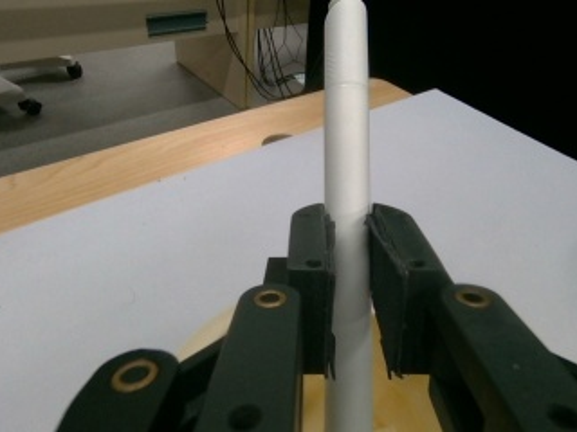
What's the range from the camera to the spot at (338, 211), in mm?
98 millimetres
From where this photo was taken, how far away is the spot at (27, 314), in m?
0.231 metres
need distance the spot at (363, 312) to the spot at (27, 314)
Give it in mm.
219 millimetres
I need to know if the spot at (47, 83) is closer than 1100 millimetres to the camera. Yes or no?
no
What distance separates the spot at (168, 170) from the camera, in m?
0.378 metres
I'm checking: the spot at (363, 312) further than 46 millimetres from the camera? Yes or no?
yes
